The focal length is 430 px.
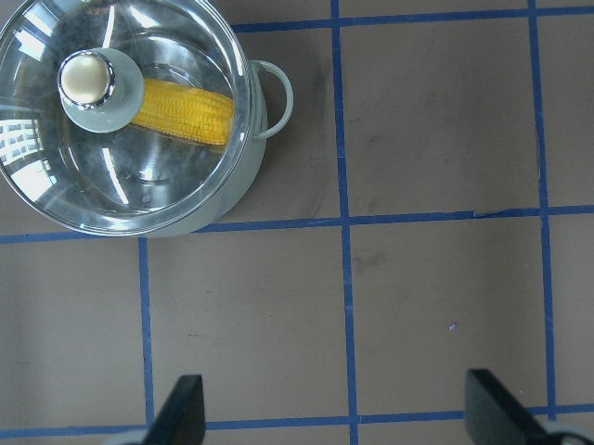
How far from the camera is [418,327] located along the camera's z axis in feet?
1.684

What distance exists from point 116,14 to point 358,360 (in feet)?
1.499

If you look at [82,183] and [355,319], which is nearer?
[82,183]

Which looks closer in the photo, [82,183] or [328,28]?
[82,183]

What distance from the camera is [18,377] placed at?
0.518 metres

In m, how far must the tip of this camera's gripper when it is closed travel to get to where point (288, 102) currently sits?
0.299

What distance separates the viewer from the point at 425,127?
1.682ft

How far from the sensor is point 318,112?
51.4 centimetres

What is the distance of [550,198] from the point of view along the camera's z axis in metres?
0.512

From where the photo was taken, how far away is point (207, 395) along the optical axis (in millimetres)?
516

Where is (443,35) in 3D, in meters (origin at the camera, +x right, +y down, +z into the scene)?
(0.168, -0.220, 0.512)

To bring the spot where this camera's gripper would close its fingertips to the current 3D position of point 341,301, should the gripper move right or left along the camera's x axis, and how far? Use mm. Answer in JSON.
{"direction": "right", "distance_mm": 35}

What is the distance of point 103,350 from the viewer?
1.697 feet

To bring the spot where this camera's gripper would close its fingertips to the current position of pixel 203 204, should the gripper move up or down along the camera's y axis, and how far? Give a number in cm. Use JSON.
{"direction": "up", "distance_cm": 7.4}

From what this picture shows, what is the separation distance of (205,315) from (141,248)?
0.366 feet

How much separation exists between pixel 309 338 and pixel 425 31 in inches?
15.53

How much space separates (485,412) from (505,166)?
442 mm

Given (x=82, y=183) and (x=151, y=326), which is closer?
(x=82, y=183)

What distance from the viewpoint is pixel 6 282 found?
1.699 ft

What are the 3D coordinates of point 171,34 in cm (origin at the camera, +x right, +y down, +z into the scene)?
(-13.5, -19.0, 44.0)

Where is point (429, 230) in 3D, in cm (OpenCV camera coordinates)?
(15.1, 1.3, 51.3)

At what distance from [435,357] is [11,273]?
1.712ft

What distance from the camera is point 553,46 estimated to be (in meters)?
0.511

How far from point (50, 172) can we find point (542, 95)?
54.7cm

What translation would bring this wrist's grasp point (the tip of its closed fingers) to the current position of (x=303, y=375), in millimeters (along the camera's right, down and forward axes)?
(-10, 128, 355)
